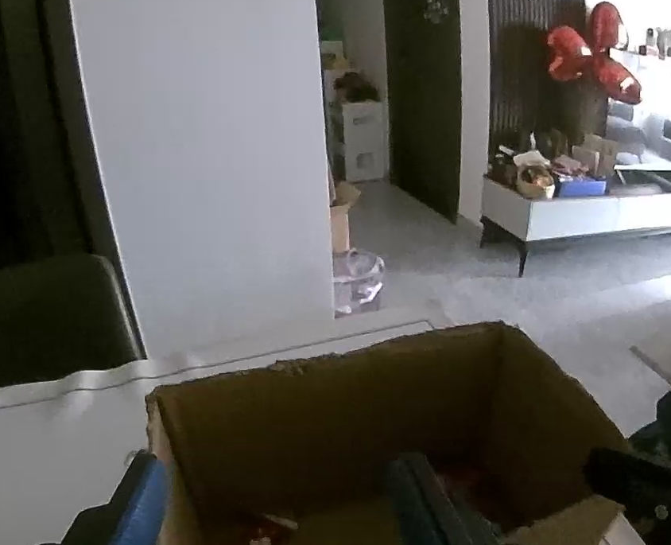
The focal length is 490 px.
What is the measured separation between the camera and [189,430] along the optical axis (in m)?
0.27

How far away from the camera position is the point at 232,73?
1.13 m

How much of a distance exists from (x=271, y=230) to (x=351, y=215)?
165.5cm

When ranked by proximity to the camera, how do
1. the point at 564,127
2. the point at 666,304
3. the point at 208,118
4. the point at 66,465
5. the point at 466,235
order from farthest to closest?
the point at 466,235, the point at 564,127, the point at 666,304, the point at 208,118, the point at 66,465

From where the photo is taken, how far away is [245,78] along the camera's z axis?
114.5 centimetres

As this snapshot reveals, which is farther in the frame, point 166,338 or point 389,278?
point 389,278

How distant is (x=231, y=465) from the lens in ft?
0.95

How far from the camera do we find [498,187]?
2.24 m

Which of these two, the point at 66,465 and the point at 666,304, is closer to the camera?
the point at 66,465

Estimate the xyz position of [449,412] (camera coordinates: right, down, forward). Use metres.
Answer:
(0.081, 0.096, 0.327)

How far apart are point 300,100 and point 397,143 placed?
2.19 meters

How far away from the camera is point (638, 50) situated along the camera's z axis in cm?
225.9

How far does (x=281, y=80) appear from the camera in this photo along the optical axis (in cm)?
118.0

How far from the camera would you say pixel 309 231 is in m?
1.39

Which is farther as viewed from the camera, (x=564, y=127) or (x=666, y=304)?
(x=564, y=127)

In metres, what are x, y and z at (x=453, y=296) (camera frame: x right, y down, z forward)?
(0.512, 0.095, 2.080)

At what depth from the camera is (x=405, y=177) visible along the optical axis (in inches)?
130.22

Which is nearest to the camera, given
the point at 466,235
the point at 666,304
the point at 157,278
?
the point at 157,278

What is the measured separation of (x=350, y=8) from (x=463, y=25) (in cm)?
154.1

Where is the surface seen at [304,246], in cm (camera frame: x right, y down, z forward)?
(-8.7, -7.6, 140.8)

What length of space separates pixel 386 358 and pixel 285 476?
0.358 ft

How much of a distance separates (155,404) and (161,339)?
120.1 cm

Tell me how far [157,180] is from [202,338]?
0.50 metres
